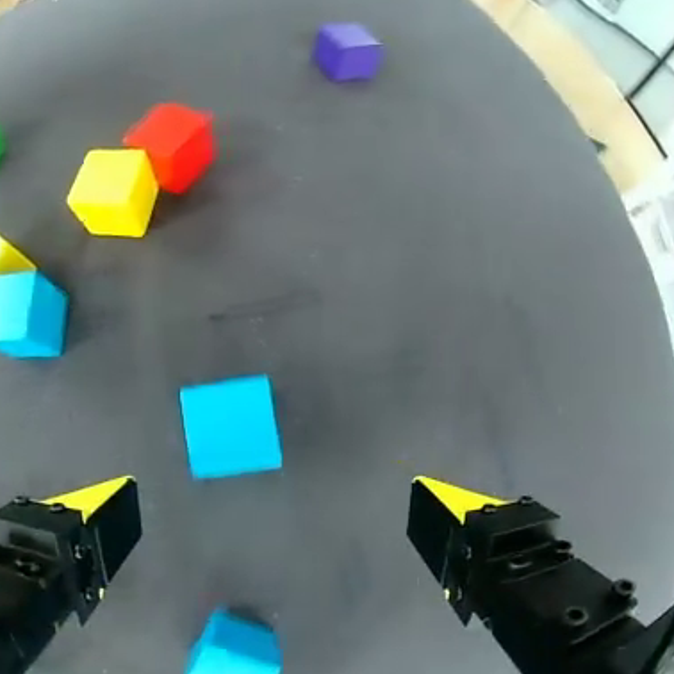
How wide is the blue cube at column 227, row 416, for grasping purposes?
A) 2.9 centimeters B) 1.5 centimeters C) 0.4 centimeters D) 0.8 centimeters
A) 2.9 centimeters
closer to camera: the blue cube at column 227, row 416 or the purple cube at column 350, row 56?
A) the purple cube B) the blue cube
B) the blue cube
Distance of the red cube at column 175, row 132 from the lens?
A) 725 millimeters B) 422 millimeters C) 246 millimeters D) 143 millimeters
D) 143 millimeters
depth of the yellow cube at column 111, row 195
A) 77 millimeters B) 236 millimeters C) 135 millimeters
C) 135 millimeters
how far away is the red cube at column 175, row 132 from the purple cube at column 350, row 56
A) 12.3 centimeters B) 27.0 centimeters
A) 12.3 centimeters
